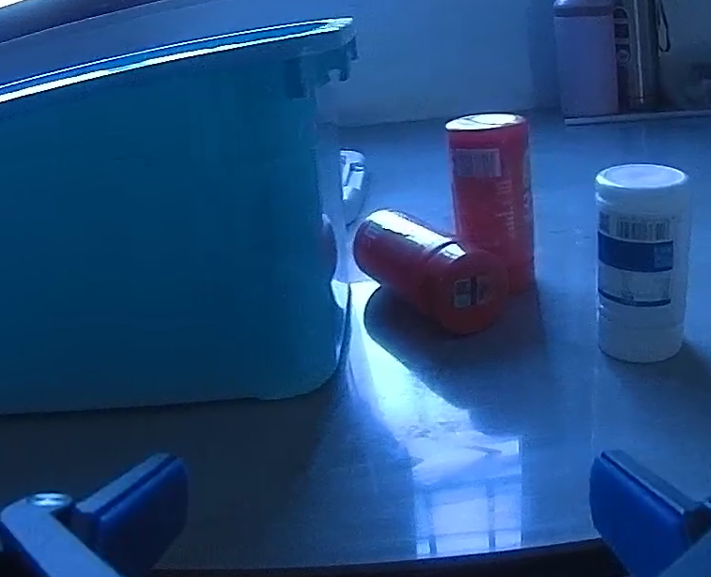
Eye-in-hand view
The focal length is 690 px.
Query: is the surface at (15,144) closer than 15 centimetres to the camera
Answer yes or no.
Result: no
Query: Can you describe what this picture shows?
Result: In bluish light, a robot gripper's two blue-tipped fingers face a shiny table holding a large teal bin, two red containers and a white container.
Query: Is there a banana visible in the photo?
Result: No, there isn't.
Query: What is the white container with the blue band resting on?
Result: A shiny tabletop
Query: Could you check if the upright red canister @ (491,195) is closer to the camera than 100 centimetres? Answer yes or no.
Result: yes
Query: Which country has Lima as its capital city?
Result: Peru
